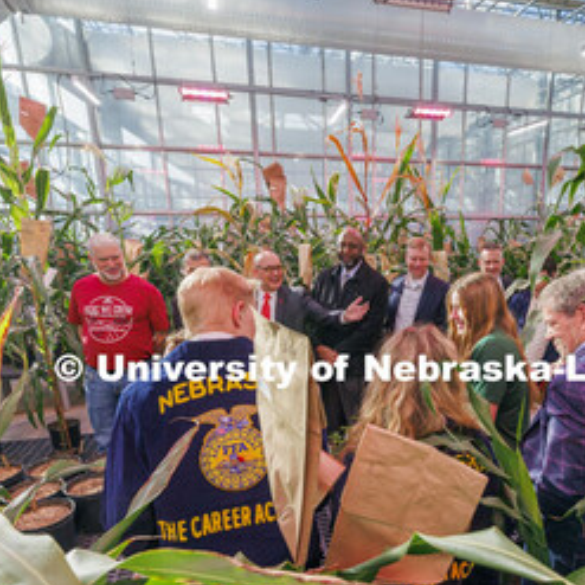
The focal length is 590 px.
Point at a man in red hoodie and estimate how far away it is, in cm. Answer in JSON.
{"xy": [114, 328], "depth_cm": 309.1}
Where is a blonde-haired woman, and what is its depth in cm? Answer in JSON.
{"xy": [460, 581], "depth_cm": 147.0}
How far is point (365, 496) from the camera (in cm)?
82.2
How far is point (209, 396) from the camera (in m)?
1.57
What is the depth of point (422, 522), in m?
0.84
